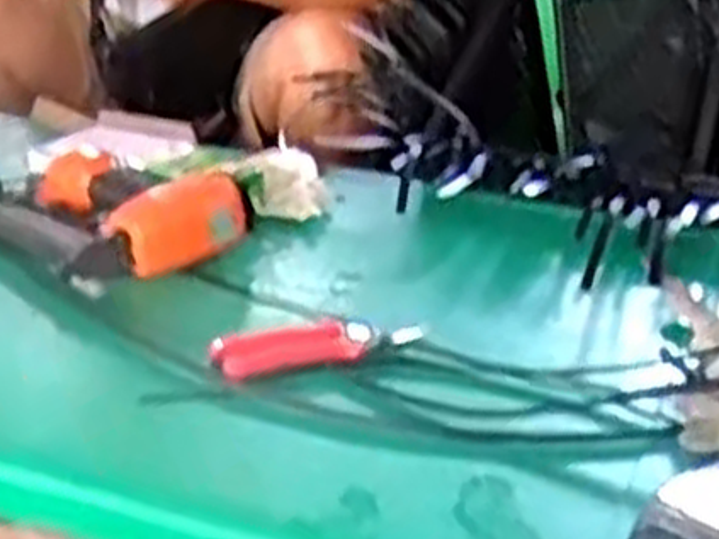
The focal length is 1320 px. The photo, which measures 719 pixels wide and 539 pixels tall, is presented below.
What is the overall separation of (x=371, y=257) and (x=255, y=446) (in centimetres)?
33.9

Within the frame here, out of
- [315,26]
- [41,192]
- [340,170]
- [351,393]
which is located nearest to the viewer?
[351,393]

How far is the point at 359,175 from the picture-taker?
4.012ft

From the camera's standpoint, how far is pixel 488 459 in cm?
79.0

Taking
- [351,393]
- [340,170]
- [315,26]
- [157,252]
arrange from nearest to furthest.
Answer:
[351,393], [157,252], [340,170], [315,26]

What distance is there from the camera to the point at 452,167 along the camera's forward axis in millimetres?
1162

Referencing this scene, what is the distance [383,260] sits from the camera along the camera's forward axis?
1.09 metres

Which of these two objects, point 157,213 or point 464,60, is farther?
point 464,60

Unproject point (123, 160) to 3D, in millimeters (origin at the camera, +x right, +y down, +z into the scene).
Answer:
(-207, -96, 1151)

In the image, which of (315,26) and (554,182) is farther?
(315,26)

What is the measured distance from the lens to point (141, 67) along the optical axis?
2.00m

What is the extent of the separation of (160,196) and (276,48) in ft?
2.58

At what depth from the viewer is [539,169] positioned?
113.8cm

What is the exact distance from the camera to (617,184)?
1107 mm

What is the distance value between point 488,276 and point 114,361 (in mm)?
368

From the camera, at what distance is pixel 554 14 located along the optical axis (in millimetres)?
1806

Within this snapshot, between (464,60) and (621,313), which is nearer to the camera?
(621,313)

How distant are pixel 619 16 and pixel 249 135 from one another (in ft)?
1.83

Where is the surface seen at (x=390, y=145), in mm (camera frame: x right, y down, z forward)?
(26, -107, 1141)

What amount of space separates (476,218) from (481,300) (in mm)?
130

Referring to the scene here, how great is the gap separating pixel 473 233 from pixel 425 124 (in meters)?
0.12

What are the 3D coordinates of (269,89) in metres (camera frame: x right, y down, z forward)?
(-0.122, -0.243, 1.776)

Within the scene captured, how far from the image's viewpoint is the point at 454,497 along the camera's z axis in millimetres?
751
